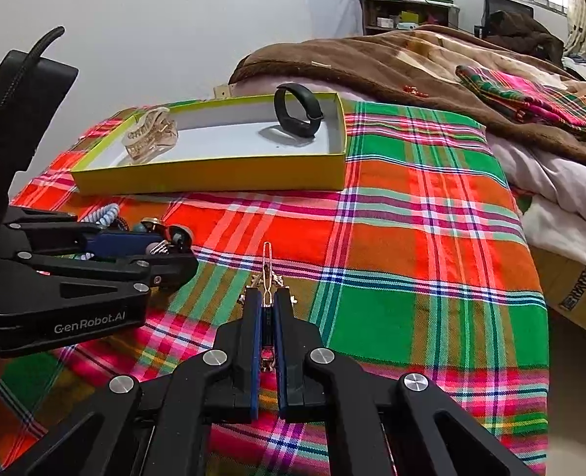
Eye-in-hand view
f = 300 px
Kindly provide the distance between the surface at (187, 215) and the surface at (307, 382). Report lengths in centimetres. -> 18.6
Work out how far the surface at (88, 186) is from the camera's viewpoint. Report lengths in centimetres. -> 25.7
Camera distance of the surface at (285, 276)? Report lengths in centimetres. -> 18.2
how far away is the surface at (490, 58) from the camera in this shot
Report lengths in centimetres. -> 73.8
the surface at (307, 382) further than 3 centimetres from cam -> yes
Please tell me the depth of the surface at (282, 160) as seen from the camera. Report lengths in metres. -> 0.220
